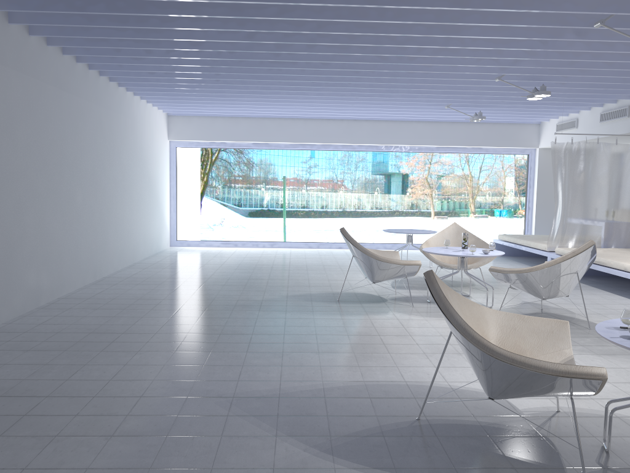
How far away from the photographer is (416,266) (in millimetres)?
5295

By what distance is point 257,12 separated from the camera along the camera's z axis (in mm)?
4214

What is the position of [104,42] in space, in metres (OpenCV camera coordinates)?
(-2.00, -1.85, 5.20)

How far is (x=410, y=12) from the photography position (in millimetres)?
4255

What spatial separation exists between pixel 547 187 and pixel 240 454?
9606 mm

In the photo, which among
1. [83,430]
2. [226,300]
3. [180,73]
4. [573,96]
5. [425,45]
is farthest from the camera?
[573,96]

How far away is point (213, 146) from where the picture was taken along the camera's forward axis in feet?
33.8

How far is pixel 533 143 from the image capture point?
10.4 meters

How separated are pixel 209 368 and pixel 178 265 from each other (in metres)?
4.76

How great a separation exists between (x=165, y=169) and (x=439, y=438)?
8410mm

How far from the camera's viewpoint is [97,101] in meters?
6.53

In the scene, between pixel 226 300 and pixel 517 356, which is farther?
pixel 226 300

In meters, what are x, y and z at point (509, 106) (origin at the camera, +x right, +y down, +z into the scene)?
(3.04, -2.03, 8.53)

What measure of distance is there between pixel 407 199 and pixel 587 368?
10191 mm

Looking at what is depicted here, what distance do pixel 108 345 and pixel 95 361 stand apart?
15.0 inches

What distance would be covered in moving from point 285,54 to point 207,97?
272 cm

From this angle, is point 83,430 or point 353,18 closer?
point 83,430

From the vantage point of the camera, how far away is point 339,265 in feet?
27.0

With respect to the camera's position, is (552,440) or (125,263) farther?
(125,263)

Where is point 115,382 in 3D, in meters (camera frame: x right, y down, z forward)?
(-1.16, 0.85, 3.18)

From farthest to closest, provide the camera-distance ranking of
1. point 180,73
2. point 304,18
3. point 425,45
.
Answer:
point 180,73 → point 425,45 → point 304,18

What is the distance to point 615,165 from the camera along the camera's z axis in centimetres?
762

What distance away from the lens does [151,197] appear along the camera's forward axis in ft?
29.5
